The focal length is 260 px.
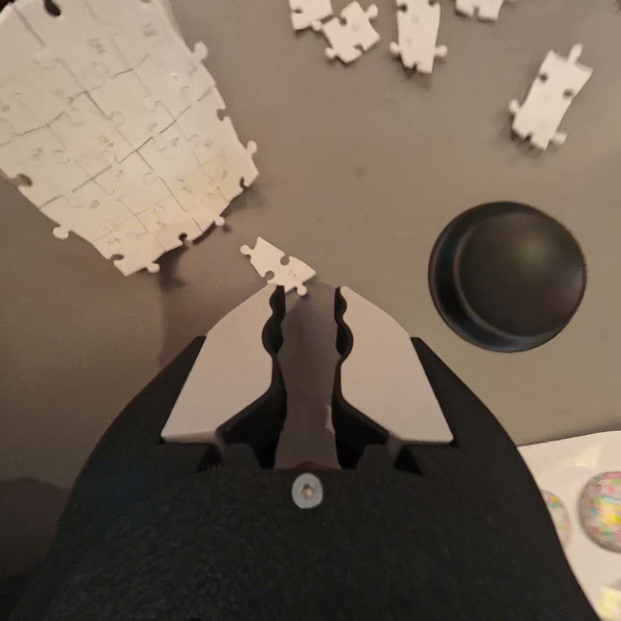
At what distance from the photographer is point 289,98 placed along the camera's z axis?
0.16 meters

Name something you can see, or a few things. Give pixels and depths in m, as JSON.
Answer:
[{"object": "black round dish", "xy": [507, 275], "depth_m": 0.146}]

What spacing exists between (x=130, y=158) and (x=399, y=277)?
161 mm

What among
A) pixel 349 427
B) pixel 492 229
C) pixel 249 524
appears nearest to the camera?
pixel 249 524

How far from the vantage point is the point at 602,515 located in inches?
5.92

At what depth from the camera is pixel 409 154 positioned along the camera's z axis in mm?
162

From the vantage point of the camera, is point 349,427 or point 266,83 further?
point 266,83

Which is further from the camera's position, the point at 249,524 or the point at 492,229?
the point at 492,229

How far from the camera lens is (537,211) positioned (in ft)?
0.49

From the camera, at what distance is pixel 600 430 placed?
0.508 feet

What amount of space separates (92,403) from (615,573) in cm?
31.8

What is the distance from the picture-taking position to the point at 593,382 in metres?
0.16

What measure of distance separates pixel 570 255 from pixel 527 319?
4.3cm

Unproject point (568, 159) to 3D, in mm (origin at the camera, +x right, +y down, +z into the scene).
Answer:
(160, -93, 162)

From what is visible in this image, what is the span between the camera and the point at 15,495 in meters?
0.15

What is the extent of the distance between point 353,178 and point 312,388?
0.431ft

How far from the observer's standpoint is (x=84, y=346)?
0.512 feet

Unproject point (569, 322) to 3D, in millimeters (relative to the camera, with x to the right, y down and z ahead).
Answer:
(156, 8, 157)
